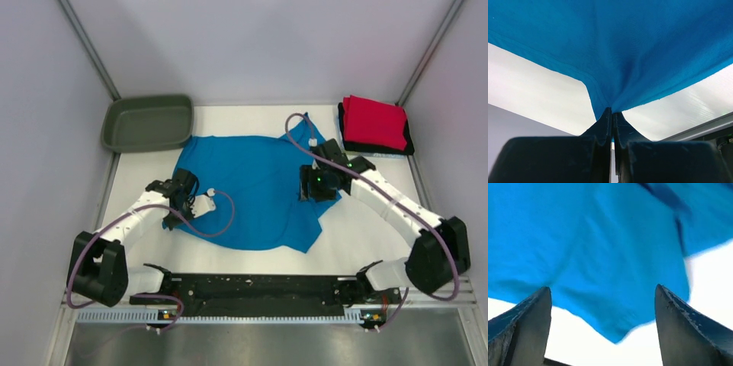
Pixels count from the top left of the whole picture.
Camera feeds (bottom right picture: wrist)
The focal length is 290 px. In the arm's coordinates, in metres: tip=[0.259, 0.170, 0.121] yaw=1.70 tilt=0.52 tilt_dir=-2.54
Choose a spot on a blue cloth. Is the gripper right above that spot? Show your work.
Blue cloth: at (596, 221)
Going straight down, the gripper lands at: (635, 229)
Error right in the picture ≈ -0.035 m
Error up in the picture ≈ 0.003 m
Picture right, in the arm's axes = (cos(yaw), sin(yaw)) = (cos(1.70), sin(1.70)) = (-0.129, 0.992)
Picture up, in the arm's axes = (-sin(yaw), cos(yaw)) = (-0.992, -0.129)
Move = error right * picture right + error up * picture up = -0.035 * (-0.129, 0.992) + 0.003 * (-0.992, -0.129) = (0.002, -0.035) m
Target = tip + move = (0.259, 0.170) + (0.002, -0.035) = (0.261, 0.135) m
Distance to move = sqrt(0.002^2 + (-0.035)^2) = 0.035 m
Lined up (within 0.02 m)? 0.035 >= 0.02, so no
